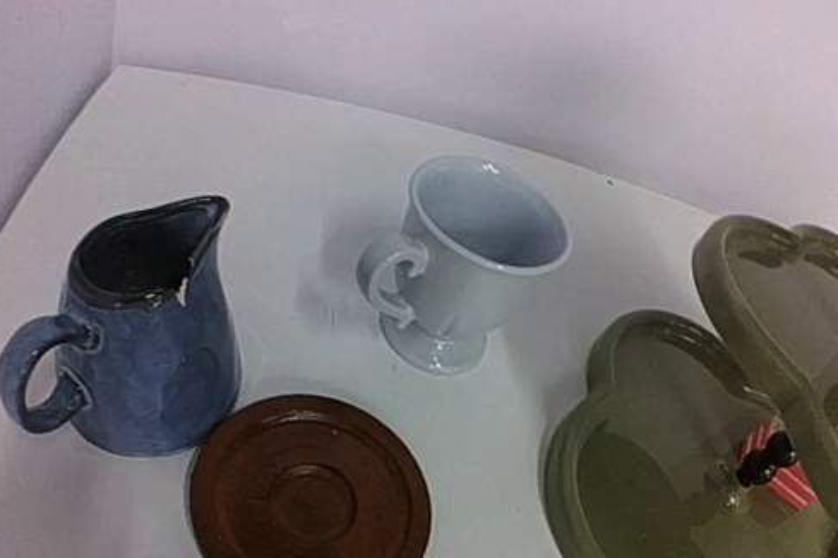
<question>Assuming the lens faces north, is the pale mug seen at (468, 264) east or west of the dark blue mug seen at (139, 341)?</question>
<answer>east</answer>
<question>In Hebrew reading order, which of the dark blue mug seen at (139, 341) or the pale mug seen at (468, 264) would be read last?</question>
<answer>the dark blue mug</answer>
